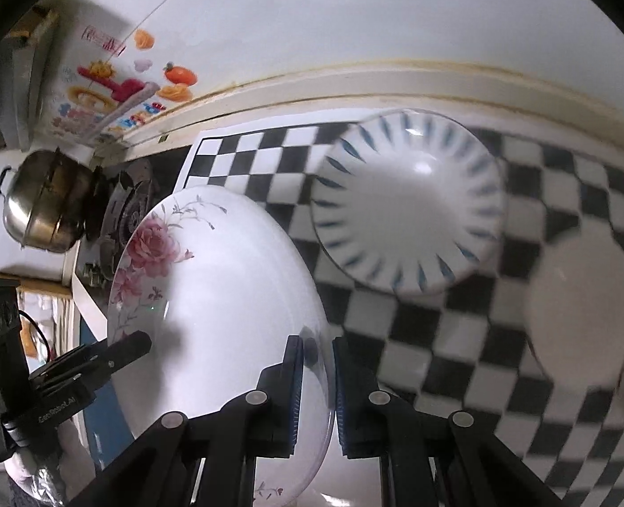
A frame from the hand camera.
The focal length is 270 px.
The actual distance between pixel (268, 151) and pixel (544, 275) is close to 350 millimetres.
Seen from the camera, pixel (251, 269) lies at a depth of 147 millimetres.
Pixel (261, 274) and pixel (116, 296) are 146 millimetres apart.
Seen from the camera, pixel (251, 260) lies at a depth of 146 millimetres.
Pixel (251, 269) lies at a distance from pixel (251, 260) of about 5 millimetres.
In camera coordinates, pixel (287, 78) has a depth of 310 millimetres.
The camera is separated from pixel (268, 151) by 350 millimetres.
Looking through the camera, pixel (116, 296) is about 187 millimetres away.
